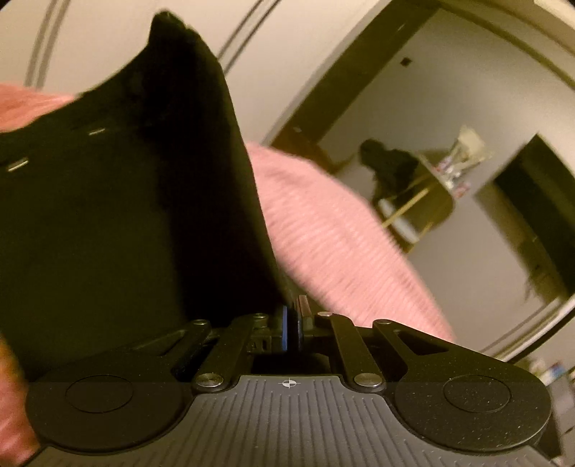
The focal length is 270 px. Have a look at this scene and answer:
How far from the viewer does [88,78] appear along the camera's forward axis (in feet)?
2.239

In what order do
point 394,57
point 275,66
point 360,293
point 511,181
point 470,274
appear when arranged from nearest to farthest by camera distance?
point 360,293 → point 275,66 → point 511,181 → point 470,274 → point 394,57

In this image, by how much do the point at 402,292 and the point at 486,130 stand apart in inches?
70.84

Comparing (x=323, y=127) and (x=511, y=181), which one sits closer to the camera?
(x=511, y=181)

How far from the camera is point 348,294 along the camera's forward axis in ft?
1.233

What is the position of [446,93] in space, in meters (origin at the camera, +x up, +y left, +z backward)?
(1.169, -1.271, -1.659)

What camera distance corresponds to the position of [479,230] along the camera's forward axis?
1539mm

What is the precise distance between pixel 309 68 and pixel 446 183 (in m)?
1.032

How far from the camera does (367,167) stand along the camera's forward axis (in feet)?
5.783

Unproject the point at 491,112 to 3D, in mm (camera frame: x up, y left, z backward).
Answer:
(936, -1506, -1410)

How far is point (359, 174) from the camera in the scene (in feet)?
5.867

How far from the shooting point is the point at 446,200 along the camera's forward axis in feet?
5.369

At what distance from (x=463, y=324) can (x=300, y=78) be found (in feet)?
6.218

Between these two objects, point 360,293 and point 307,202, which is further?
point 307,202

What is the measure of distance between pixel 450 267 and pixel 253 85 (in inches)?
67.48

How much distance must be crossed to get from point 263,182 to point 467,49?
7.775 ft

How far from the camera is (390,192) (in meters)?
1.744

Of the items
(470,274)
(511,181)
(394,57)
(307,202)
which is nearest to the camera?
(307,202)

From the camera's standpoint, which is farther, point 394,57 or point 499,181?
point 394,57

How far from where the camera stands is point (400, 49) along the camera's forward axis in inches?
76.76

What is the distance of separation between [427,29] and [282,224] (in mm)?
2703

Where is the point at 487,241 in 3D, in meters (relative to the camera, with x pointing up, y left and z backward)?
(-0.020, -1.379, -1.495)

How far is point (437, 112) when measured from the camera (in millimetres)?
1732
